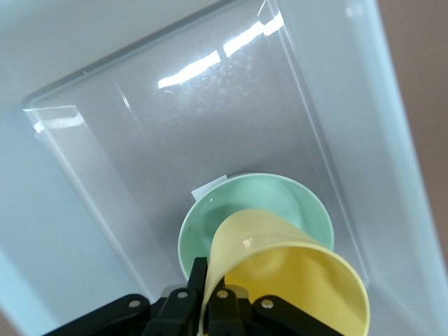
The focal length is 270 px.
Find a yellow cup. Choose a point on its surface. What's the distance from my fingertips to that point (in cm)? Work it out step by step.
Where the fingertips would meet: at (209, 273), depth ~ 16.4 cm
Yellow cup: at (254, 251), depth ~ 12.7 cm
Ahead = object depth - fingertip depth = 12.7 - 16.4 = -3.7 cm
Right of the fingertips ~ 2.4 cm
Down from the fingertips ~ -2.4 cm
Total distance = sqrt(ahead**2 + right**2 + down**2) = sqrt((-3.7)**2 + 2.4**2 + (-2.4)**2) = 5.0 cm
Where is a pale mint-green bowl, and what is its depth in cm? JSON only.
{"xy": [277, 194], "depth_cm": 24.5}
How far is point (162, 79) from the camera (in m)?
0.219
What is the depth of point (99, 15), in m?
0.200
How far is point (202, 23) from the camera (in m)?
0.209
